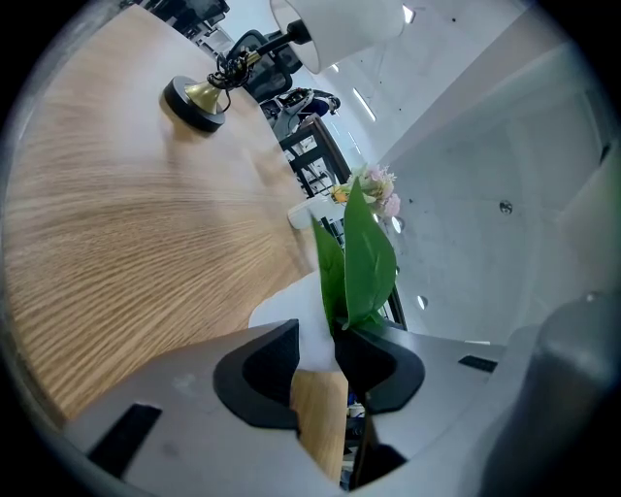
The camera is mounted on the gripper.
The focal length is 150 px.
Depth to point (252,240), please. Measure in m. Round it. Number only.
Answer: 0.21
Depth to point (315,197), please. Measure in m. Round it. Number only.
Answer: 0.36
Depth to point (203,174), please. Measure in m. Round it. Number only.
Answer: 0.16
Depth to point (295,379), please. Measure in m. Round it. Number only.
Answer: 0.16
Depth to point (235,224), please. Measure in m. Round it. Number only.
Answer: 0.19
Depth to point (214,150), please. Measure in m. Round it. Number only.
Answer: 0.19
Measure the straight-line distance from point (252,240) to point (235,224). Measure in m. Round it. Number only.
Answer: 0.04
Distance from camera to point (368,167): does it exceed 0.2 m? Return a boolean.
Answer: True
